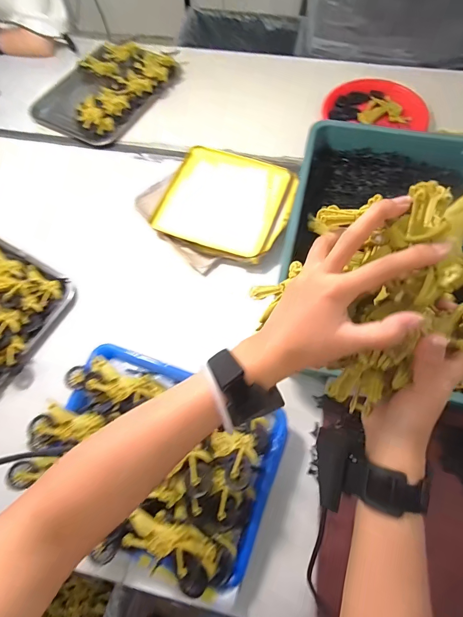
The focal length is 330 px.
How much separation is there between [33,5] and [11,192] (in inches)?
20.61

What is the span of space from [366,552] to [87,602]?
36.60 inches

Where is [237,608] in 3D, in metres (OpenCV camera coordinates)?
(0.009, 0.411, 0.450)

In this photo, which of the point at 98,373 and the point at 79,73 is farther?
the point at 79,73

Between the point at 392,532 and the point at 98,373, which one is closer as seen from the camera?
the point at 392,532

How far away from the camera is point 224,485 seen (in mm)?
443

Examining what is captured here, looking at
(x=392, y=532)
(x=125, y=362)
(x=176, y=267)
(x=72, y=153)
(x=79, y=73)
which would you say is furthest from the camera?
(x=79, y=73)

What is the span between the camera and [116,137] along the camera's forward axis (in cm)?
79.6

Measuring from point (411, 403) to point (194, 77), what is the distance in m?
1.00

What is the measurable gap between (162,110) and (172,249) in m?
0.51

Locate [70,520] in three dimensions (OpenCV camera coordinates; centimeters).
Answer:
(-11.2, 14.8, 22.9)

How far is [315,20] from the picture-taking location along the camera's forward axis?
2.794 ft

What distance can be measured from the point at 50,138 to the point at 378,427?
91.0cm

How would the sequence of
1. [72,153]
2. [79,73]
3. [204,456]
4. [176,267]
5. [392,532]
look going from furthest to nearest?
[79,73]
[72,153]
[176,267]
[204,456]
[392,532]

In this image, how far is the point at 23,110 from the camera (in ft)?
3.06

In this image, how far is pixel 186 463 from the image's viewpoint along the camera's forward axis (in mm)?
434

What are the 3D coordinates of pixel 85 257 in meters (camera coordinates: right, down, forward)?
(-0.302, -0.106, 0.680)

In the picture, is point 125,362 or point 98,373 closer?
point 98,373

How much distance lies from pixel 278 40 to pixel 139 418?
1457 mm

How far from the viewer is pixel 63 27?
2.924 ft

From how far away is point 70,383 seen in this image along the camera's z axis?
20.43 inches

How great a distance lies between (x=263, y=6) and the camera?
1797 mm

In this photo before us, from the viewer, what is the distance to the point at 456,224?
0.812 feet
